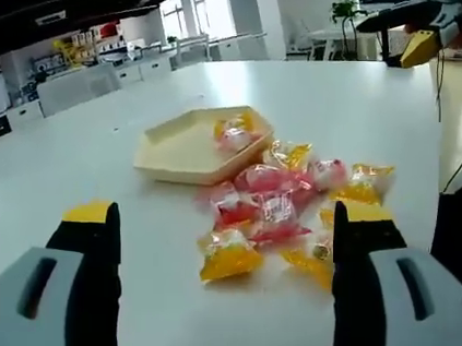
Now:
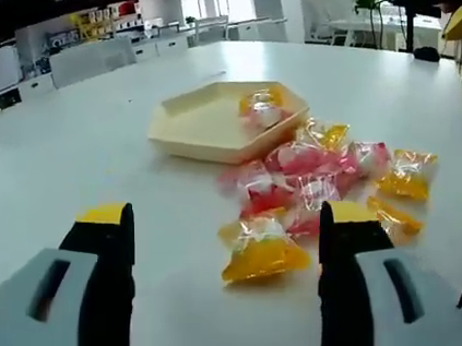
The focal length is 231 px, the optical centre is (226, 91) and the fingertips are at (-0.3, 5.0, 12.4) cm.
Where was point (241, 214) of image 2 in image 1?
[214, 227]
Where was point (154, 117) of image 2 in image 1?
[138, 145]
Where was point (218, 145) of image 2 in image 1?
[195, 170]
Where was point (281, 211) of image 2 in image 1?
[247, 223]
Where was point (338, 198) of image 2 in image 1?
[294, 211]
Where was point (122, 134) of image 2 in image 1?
[111, 162]
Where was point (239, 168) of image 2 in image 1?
[212, 189]
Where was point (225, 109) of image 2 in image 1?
[201, 135]
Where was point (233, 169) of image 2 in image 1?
[207, 190]
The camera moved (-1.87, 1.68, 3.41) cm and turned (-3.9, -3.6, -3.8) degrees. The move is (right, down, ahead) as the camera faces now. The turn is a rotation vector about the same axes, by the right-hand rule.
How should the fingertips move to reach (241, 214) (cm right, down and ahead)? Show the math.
In image 1: (214, 227)
Lens distortion: too large to triangulate
Depth ≈ 15.3 cm
Right of the camera ≈ 1.1 cm
Down from the camera ≈ 9.2 cm
Offset = (right, down, depth) - fingertips = (1.1, 9.2, 15.3) - (-0.3, 5.0, 12.4) = (1.4, 4.2, 2.9) cm
Between the fingers? no
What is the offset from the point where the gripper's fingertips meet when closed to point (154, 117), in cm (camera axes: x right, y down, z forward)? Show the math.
In image 1: (138, 145)
Lens distortion: small
Without the rotation = (138, 145) rotated by (3.9, 3.6, 3.8) degrees = (152, 122)
Parallax in y = 122 - 117 = 5 px, too small to triangulate
Depth ≈ 29.9 cm
Right of the camera ≈ -9.8 cm
Down from the camera ≈ 3.5 cm
Offset = (right, down, depth) - fingertips = (-9.8, 3.5, 29.9) - (-0.3, 5.0, 12.4) = (-9.5, -1.5, 17.5) cm
Between the fingers? no
